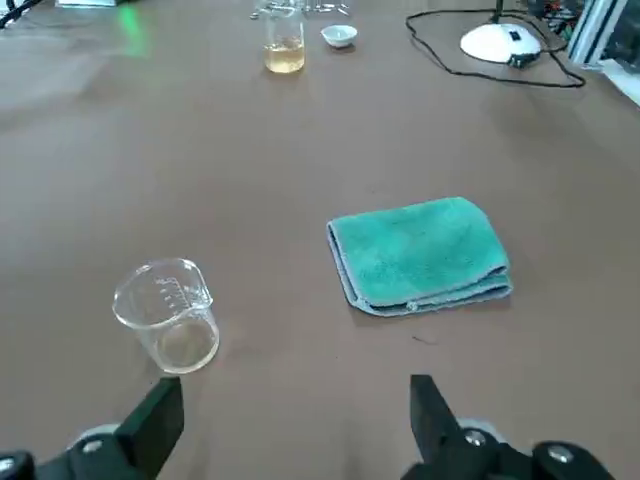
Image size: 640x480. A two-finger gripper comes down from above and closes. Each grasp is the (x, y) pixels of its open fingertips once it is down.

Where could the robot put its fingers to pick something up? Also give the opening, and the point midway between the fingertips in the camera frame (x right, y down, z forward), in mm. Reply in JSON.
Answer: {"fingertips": [[117, 334], [198, 270]], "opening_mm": 74, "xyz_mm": [-122, 45, 294]}

